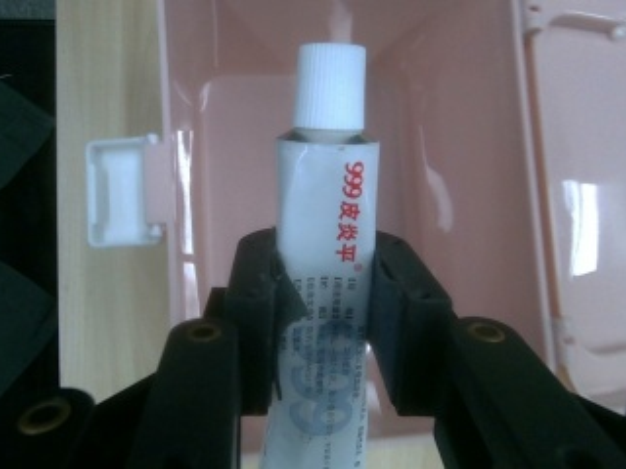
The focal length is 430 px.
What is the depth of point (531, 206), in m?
0.189
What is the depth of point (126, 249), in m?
0.286
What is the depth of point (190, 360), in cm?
6.2
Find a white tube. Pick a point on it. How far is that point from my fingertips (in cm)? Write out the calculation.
Where the fingertips would meet: pixel (312, 259), depth: about 11.2 cm
White tube: pixel (321, 206), depth: about 8.6 cm
Ahead = object depth - fingertip depth = 8.6 - 11.2 = -2.6 cm
Right of the fingertips: about 0.0 cm
Down from the fingertips: about -1.2 cm
Total distance = sqrt(ahead^2 + right^2 + down^2) = sqrt((-2.6)^2 + 0.0^2 + (-1.2)^2) = 2.9 cm
